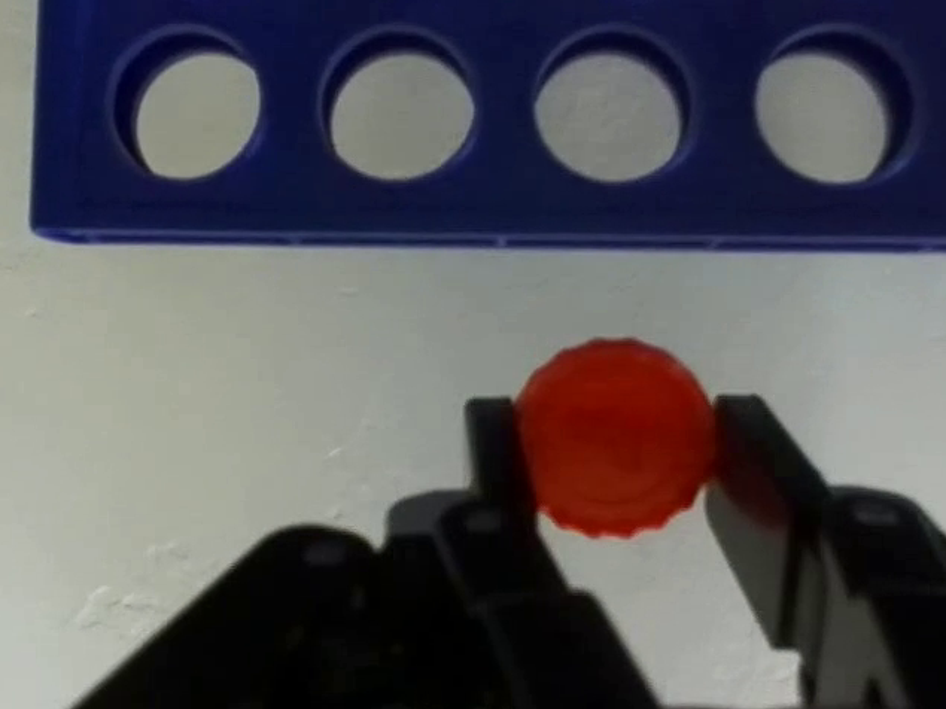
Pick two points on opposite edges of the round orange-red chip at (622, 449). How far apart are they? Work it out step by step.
True span ≈ 2.8 cm
Opposite edges: (595, 341), (642, 528)
Apparent span = sqrt((642 - 595)^2 + (528 - 341)^2) = 193 px
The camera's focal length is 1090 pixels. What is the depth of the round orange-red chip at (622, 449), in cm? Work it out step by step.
Distance from the camera = focal length * true span / apparent span = 1090 * 2.8 / 193 = 15.8 cm
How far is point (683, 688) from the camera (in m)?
0.326
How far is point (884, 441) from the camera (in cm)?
33.5
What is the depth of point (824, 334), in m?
0.335
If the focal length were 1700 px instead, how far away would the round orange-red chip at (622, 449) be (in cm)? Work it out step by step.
Distance from the camera = focal length * true span / apparent span = 1700 * 2.8 / 193 = 24.7 cm
